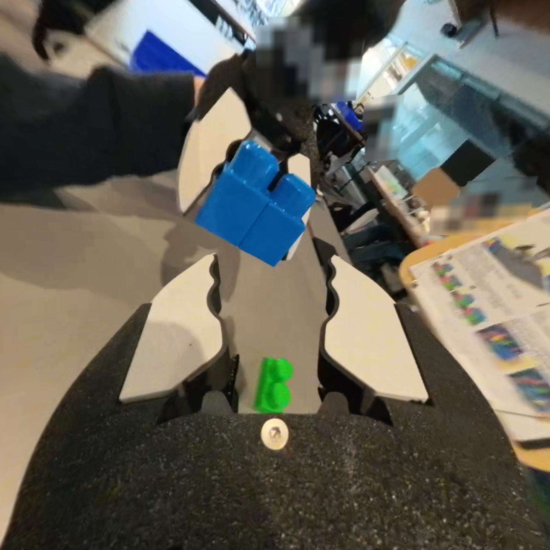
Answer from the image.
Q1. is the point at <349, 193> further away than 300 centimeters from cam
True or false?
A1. True

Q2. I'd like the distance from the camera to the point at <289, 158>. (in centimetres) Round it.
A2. About 19 centimeters

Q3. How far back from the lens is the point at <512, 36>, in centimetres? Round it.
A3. About 346 centimeters

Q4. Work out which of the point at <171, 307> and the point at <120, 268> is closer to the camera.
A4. The point at <171, 307>

